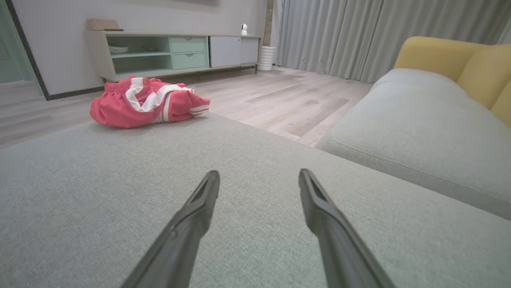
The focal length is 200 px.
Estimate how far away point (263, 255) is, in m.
0.173
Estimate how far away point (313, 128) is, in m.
1.388
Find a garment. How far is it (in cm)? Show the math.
Location: (141, 101)
Edge pixels: (91, 107), (193, 93)
Apparent span = √((193 − 91)² + (107 − 93)²) = 103 px
Actual span ≈ 20.4 cm
Distance from the camera = focal length × actual span ÷ apparent span = 200 × 20.4 ÷ 103 = 39.6 cm
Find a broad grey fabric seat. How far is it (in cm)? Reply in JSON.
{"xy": [417, 132], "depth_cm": 48.9}
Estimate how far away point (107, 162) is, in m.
0.284
